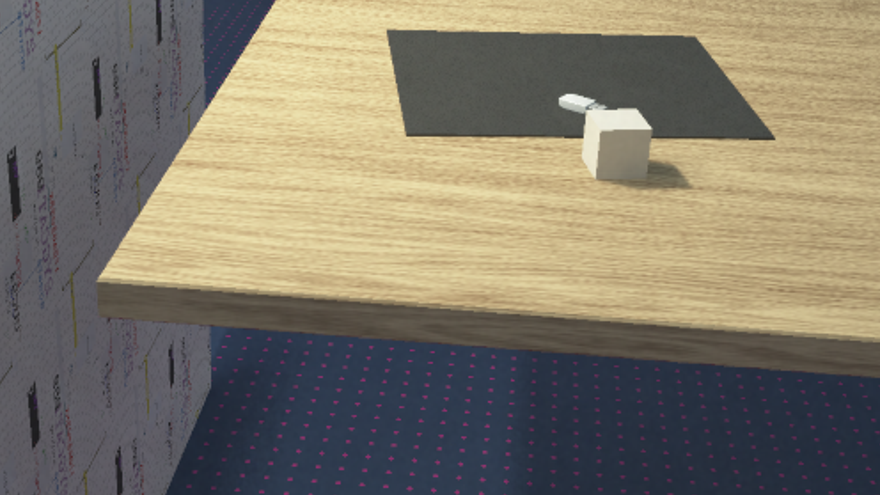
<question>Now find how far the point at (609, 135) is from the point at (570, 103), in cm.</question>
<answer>13.3 centimetres.</answer>
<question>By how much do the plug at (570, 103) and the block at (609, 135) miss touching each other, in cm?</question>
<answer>7.5 centimetres.</answer>
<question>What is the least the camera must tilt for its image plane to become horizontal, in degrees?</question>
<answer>63°.</answer>
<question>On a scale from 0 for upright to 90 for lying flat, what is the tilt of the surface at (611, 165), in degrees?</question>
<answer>0°.</answer>
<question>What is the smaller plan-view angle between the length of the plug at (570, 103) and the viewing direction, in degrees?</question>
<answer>57°.</answer>
